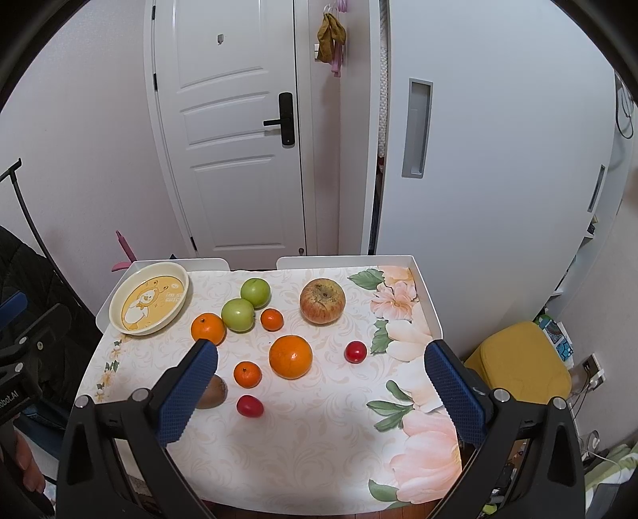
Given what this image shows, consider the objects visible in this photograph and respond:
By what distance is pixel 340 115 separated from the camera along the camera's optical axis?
34.79 inches

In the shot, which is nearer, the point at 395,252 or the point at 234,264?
the point at 395,252

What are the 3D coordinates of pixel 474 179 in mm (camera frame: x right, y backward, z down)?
(328, -418, -197)

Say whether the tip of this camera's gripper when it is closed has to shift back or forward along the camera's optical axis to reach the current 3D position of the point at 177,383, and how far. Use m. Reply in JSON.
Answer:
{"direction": "back", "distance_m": 0.059}

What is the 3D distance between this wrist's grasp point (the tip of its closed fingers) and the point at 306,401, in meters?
0.208

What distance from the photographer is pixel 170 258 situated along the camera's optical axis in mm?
1257

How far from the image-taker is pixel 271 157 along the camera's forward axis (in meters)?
1.118

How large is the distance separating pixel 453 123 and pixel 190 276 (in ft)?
2.018

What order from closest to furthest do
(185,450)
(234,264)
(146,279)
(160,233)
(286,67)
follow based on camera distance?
(185,450) < (146,279) < (286,67) < (160,233) < (234,264)

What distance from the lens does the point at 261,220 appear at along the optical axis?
1.362 meters

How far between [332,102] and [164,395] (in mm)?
1202

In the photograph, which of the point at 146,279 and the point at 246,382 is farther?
the point at 146,279

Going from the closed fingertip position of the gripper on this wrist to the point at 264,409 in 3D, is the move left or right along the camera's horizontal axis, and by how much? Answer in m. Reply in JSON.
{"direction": "left", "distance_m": 0.074}

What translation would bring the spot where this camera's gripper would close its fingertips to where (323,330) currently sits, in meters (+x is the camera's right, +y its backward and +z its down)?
(0.005, -0.249, 0.055)

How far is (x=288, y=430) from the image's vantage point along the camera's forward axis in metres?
0.257

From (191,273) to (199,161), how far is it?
0.932 metres

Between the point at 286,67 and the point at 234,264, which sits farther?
the point at 234,264

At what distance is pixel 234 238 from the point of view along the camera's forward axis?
1.445 m

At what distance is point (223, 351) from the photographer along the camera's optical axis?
0.346 m

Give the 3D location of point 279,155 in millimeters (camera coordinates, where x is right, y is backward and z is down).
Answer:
(-202, -1109, -582)

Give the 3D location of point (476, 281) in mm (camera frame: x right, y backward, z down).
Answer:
(461, -616, 28)

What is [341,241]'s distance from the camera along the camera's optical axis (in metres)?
1.247

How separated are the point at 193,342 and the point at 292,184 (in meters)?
1.037

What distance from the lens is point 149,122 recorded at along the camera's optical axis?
0.879 metres

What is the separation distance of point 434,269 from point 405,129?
360 mm

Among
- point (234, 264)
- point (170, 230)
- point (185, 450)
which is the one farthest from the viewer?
point (234, 264)

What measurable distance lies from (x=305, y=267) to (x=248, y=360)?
0.699 feet
